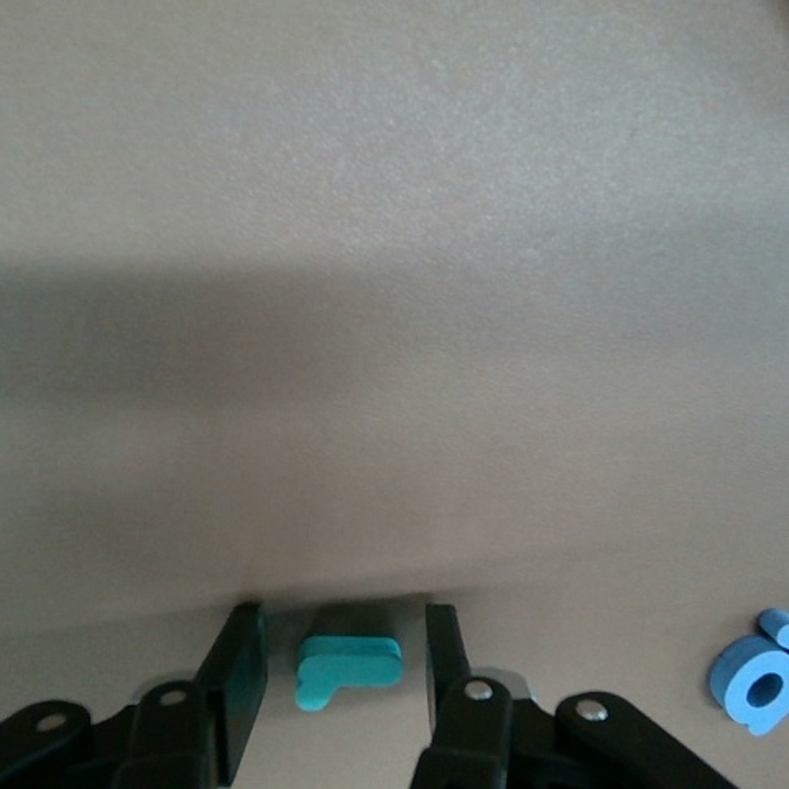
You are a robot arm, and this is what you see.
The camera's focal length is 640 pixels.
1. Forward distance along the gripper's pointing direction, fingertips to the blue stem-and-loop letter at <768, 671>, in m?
0.010 m
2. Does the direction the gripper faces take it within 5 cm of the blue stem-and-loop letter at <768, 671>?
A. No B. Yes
A
